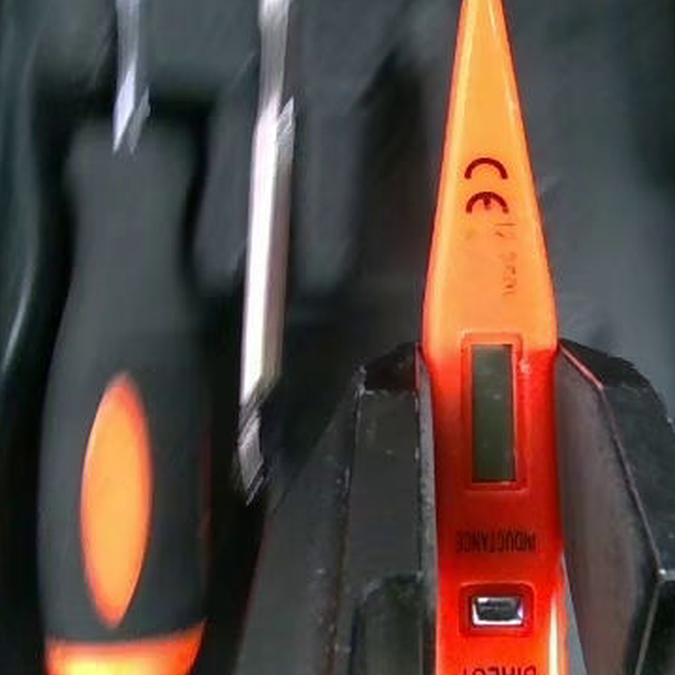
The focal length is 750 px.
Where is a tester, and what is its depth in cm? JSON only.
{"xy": [487, 348], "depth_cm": 9.0}
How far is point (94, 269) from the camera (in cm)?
10.7
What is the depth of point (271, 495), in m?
0.114
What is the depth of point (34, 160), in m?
0.109
